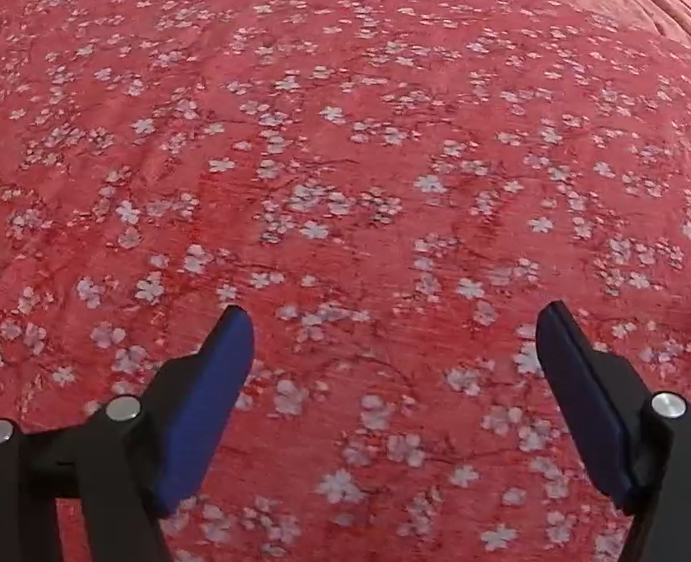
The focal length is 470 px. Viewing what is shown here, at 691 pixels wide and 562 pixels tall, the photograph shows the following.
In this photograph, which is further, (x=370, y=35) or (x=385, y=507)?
(x=370, y=35)

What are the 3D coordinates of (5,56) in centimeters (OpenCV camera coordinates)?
(-24.8, -14.0, 24.2)

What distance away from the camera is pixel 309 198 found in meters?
0.197

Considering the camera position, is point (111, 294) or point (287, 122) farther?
point (287, 122)

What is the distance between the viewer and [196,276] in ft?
0.574

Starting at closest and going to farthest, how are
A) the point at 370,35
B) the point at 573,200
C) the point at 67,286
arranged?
the point at 67,286, the point at 573,200, the point at 370,35

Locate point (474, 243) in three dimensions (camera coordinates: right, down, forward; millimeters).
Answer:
(53, -15, 191)

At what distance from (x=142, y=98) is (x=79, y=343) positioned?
0.136 metres

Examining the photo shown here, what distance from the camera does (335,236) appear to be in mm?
189

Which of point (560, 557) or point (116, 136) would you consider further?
point (116, 136)

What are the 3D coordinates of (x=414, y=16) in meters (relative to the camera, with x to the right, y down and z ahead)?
(0.044, -0.178, 0.282)

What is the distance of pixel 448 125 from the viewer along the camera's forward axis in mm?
228

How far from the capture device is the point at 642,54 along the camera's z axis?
0.965 ft

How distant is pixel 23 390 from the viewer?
14.6cm

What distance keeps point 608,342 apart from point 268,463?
0.136 metres

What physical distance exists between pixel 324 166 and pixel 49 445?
16.5 centimetres

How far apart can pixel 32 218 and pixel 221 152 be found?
9.7 centimetres

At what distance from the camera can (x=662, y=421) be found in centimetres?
6.6

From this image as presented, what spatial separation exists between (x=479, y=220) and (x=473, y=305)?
4.2 cm

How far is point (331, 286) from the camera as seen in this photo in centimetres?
17.8

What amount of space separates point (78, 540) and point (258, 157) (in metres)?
0.176

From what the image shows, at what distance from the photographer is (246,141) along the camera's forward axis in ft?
0.697

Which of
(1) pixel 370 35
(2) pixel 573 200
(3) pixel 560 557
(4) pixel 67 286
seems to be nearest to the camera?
(3) pixel 560 557
